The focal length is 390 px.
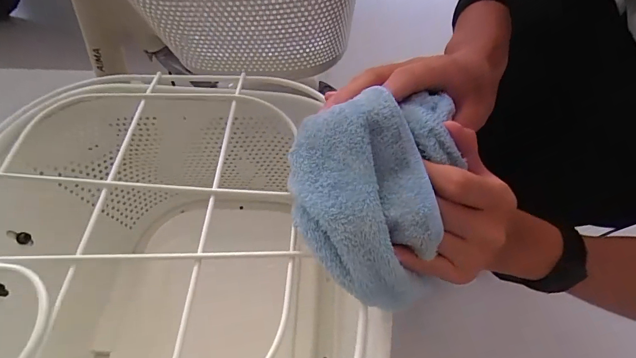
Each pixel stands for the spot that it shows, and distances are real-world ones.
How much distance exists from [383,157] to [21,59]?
5.646 ft

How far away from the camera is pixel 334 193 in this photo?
0.219 m

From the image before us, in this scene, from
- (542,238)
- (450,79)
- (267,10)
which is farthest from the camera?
(267,10)

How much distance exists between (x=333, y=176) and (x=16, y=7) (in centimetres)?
151.4

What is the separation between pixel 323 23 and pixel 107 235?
336 mm

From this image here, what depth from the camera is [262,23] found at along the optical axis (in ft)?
1.367

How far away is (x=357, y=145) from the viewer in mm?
221

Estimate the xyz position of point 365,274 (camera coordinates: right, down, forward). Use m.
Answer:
(0.026, 0.053, 0.215)

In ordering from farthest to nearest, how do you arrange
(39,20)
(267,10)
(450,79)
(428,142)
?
(39,20) → (267,10) → (450,79) → (428,142)

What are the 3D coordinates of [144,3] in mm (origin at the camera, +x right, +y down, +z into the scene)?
(-180, -183, 405)

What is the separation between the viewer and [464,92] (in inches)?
11.18

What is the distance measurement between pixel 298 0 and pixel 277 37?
50 millimetres

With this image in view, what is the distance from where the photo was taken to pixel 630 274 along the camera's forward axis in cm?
34.0

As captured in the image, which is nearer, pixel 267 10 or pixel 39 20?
pixel 267 10

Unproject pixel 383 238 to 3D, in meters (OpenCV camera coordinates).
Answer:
(0.036, 0.033, 0.215)

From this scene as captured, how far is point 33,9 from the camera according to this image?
124.9 centimetres

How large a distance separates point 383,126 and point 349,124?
21mm

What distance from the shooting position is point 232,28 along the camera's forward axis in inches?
16.66

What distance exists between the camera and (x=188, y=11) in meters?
0.406

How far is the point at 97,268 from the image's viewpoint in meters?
0.409

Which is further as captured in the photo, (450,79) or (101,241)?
(101,241)

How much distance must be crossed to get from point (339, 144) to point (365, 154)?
16 millimetres

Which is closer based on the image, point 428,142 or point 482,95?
point 428,142
